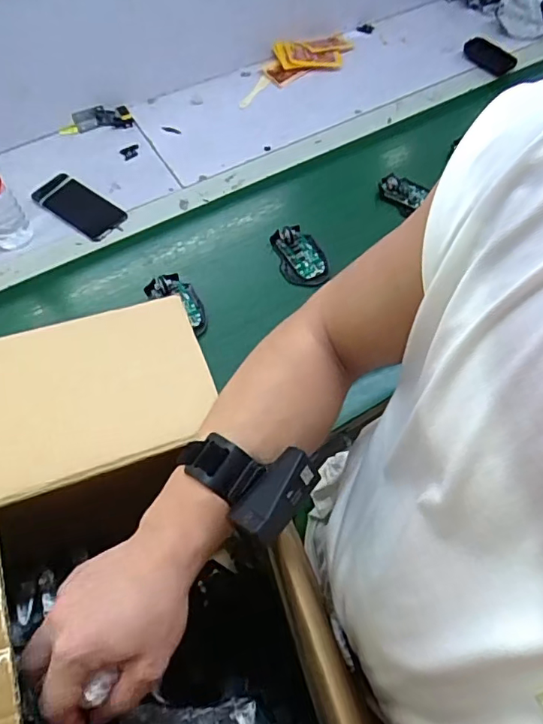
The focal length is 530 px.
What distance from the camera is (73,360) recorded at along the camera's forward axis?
1.690 feet

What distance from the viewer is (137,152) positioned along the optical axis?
944mm

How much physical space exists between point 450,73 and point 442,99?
86 millimetres

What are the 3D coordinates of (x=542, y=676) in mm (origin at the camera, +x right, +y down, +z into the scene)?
(129, 149, 250)

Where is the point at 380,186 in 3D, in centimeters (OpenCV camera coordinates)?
(18.4, -29.6, 88.0)

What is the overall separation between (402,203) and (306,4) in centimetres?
48.5

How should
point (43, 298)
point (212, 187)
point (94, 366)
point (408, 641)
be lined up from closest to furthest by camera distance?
point (408, 641) → point (94, 366) → point (43, 298) → point (212, 187)

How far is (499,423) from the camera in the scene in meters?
0.252

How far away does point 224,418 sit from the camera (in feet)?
1.357

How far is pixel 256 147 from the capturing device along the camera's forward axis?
0.939m

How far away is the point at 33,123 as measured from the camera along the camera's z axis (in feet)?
3.269

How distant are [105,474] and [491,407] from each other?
0.313m

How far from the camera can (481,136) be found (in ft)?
0.914

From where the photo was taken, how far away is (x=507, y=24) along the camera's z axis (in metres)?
1.068

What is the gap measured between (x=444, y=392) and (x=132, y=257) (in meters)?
0.656

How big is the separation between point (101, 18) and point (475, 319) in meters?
0.896

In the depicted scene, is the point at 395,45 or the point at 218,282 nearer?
the point at 218,282

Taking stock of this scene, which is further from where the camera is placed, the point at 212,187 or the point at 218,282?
the point at 212,187

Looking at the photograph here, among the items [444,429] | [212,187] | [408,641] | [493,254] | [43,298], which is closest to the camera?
[493,254]

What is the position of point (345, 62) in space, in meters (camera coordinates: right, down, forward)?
(0.150, -0.601, 1.045)

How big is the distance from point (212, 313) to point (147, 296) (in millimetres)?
100

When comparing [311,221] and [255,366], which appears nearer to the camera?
[255,366]

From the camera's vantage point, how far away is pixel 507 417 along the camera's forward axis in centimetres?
24.8
